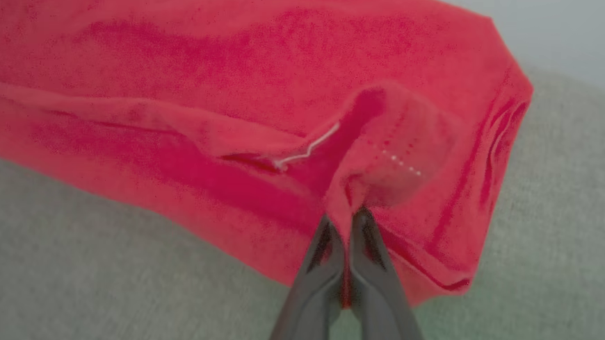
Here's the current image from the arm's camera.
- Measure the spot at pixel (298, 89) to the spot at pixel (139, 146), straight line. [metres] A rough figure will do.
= 0.08
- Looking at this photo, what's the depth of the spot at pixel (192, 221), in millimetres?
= 157
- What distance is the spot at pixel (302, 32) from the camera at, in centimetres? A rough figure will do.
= 19
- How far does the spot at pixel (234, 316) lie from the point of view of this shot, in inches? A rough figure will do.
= 6
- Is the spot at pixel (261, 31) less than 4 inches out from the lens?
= Nope.
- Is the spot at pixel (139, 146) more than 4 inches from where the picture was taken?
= Yep.
